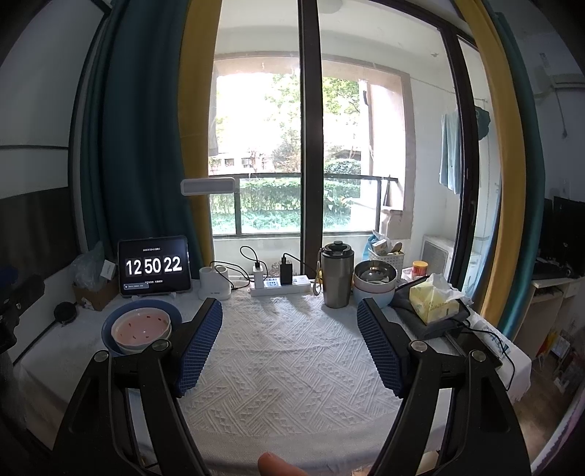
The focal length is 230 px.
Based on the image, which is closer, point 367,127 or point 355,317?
point 355,317

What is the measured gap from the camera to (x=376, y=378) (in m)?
0.329

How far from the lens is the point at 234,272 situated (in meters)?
0.746

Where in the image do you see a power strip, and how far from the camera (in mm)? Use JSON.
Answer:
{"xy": [280, 286], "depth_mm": 669}

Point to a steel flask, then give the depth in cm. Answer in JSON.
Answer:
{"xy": [336, 275], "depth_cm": 55.9}

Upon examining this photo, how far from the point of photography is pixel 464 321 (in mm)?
404

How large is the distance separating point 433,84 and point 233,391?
3144 mm

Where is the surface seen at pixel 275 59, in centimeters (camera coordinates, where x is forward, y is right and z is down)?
(99.7, -8.1, -104.2)

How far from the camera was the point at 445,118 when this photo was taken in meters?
1.458

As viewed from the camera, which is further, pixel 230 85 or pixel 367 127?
pixel 367 127

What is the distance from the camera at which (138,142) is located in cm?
55.7

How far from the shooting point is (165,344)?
0.075 meters

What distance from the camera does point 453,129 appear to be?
1.365 meters

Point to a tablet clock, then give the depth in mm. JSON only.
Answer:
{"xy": [154, 266], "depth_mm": 612}

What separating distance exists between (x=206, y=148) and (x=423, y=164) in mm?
2358

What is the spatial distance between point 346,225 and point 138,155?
2.142m

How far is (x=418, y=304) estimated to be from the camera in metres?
0.479

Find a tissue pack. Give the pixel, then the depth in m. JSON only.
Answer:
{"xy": [433, 298], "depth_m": 0.436}

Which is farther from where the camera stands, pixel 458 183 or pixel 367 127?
pixel 367 127

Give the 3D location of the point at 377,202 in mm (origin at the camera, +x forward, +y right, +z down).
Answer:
(2358, 987, -407)

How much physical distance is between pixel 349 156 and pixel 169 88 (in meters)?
1.973
